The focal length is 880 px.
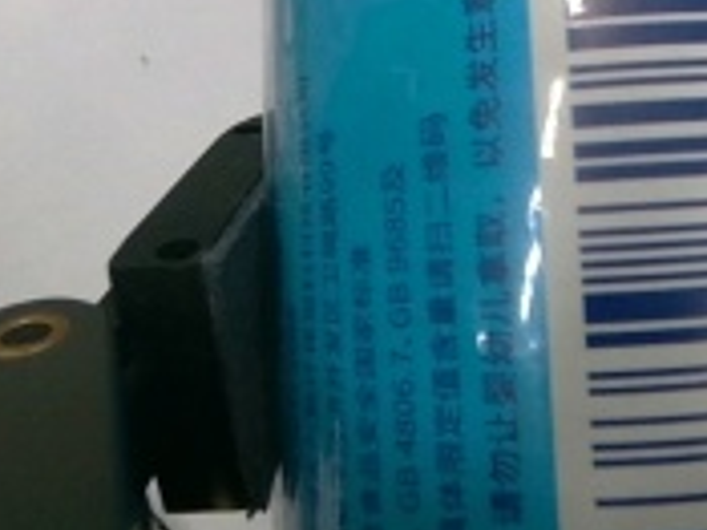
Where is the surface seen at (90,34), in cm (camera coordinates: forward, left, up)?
(29.6, 8.2, 7.4)

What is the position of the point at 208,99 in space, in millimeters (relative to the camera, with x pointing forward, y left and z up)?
(287, 44, 52)

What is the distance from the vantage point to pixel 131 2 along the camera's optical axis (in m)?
0.30

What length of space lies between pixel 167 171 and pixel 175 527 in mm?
103

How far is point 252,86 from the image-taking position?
0.937 feet

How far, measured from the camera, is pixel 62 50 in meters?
0.29

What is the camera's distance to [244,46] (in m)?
0.29

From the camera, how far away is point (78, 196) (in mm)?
285

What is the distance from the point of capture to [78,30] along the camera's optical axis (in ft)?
0.97

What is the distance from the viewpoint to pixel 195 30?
11.51 inches

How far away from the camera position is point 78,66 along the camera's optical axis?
0.964 ft

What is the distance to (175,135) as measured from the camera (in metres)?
0.29

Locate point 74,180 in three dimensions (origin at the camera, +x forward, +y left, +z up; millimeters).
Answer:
(286, 82, 27)
